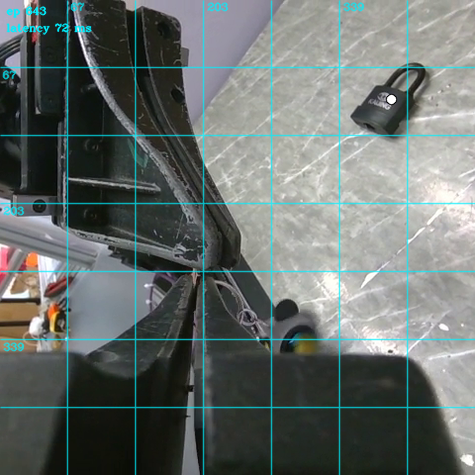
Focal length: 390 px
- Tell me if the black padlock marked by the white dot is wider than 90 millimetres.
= No
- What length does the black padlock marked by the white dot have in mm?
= 89
